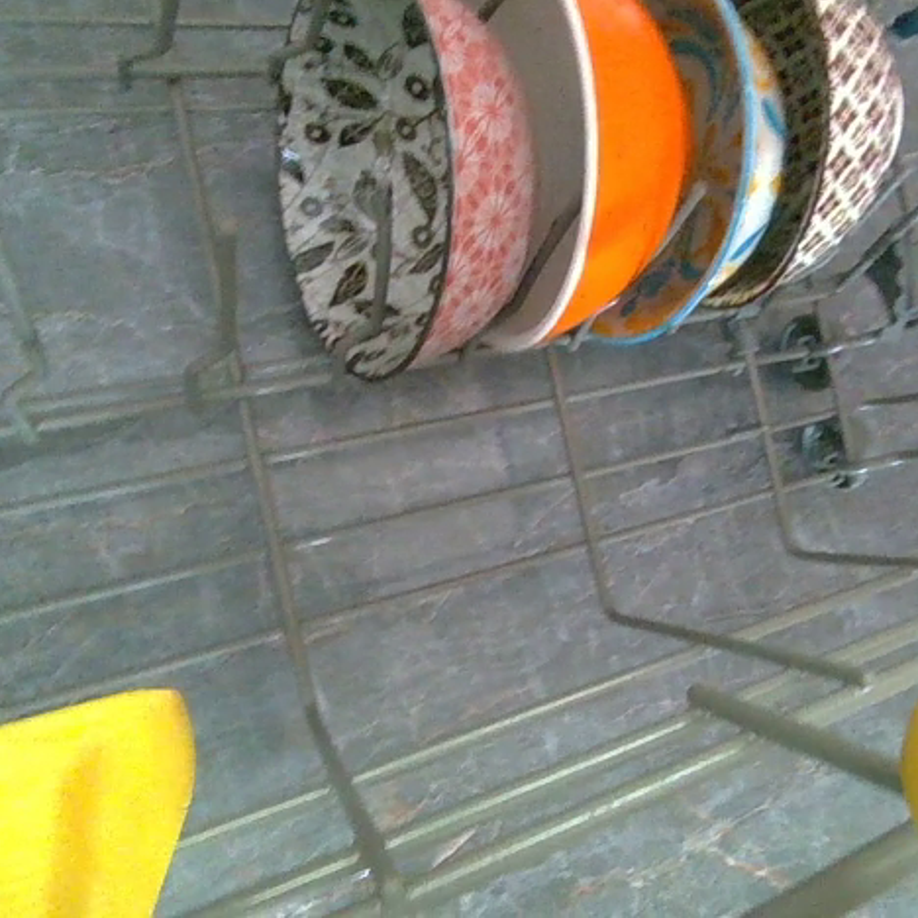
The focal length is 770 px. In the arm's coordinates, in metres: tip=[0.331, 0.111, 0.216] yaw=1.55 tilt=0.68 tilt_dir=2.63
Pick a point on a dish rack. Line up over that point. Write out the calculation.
Dish rack: at (289, 605)
Where the gripper would land: (357, 607)
Offset right in the image ≈ -0.024 m
Offset up in the image ≈ 0.001 m
Image right, in the arm's axes = (cos(yaw), sin(yaw)) = (cos(1.55), sin(1.55)) = (0.021, 1.000)
Image up, in the arm's axes = (-sin(yaw), cos(yaw)) = (-1.000, 0.021)
Move = offset right · image right + offset up · image up = -0.024 · (0.021, 1.000) + 0.001 · (-1.000, 0.021) = (-0.002, -0.024) m
New position = tip + move = (0.331, 0.111) + (-0.002, -0.024) = (0.329, 0.087) m
Length of the move = √((-0.002)² + (-0.024)²) = 0.024 m
Lined up before moving (within 0.02 m)? 0.024 ≥ 0.02, so no
